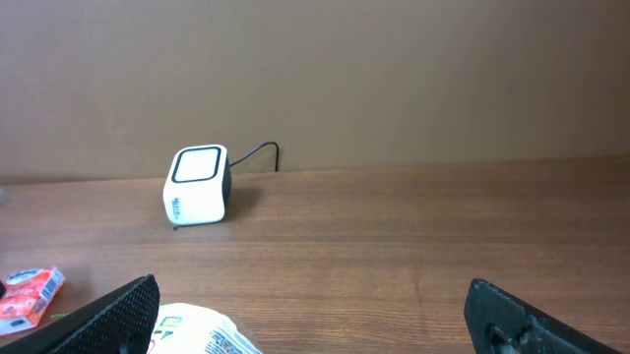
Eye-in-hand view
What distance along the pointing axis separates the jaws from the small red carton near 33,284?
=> 0.198 m
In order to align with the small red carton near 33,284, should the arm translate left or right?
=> left
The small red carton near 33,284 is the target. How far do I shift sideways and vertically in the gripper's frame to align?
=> 0.314 m left; 0.187 m down
